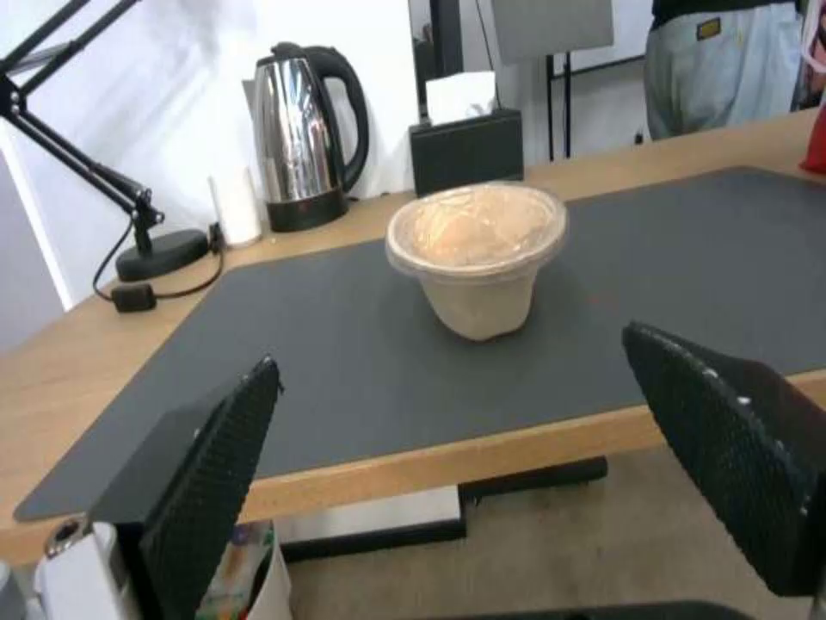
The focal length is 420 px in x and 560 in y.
Confirm or deny: the steel kettle located at 308,177 is wider than 9.9 cm. Yes or no? Answer: Yes
If I drew a straight line from the steel kettle located at 308,177 to the bowl located at 474,242, how long would it be (cm)? Answer: Measured point to point, the steel kettle located at 308,177 and the bowl located at 474,242 are 40.4 cm apart.
Which is the far one, the bowl located at 474,242 or the steel kettle located at 308,177? Answer: Looking at the bowl located at 474,242 and the steel kettle located at 308,177, the one further back is the steel kettle.
